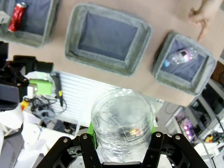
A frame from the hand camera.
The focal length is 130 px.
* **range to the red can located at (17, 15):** 36.8 centimetres.
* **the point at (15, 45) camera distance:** 48.7 centimetres.
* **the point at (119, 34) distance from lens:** 48.2 centimetres.
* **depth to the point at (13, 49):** 49.6 centimetres.
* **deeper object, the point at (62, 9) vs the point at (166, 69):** The point at (166, 69).
